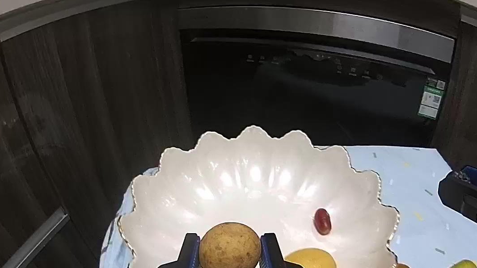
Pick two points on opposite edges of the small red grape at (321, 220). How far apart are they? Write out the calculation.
Physical size ≈ 3.2 cm
Edge pixels: (319, 208), (325, 235)
Size in pixels = √((325 - 319)² + (235 - 208)²) = 28 px
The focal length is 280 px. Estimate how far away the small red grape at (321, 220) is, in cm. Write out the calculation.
Depth = focal length × physical size / size in pixels = 280 × 3.2 / 28 = 32.0 cm
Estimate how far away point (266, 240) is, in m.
0.112
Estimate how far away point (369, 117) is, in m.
0.512
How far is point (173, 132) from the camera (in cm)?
73.4
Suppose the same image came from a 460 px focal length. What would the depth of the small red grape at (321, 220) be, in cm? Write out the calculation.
Depth = focal length × physical size / size in pixels = 460 × 3.2 / 28 = 52.6 cm
